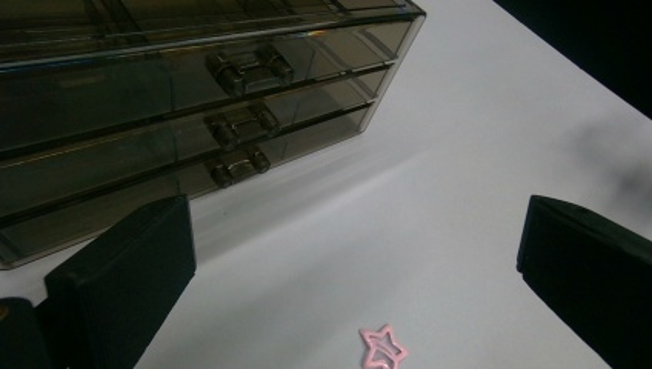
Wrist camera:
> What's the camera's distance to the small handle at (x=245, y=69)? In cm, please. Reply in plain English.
The estimated depth of the small handle at (x=245, y=69) from the camera is 14.9 cm.
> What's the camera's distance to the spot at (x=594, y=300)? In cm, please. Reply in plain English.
The estimated depth of the spot at (x=594, y=300) from the camera is 6.8 cm.
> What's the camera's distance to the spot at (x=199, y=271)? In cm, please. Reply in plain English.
The estimated depth of the spot at (x=199, y=271) from the camera is 18.0 cm.
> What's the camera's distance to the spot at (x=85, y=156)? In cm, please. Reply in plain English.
The estimated depth of the spot at (x=85, y=156) from the camera is 13.2 cm.
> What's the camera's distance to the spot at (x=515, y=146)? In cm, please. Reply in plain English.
The estimated depth of the spot at (x=515, y=146) from the camera is 34.1 cm.
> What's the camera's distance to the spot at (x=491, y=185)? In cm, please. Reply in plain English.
The estimated depth of the spot at (x=491, y=185) from the camera is 29.4 cm.
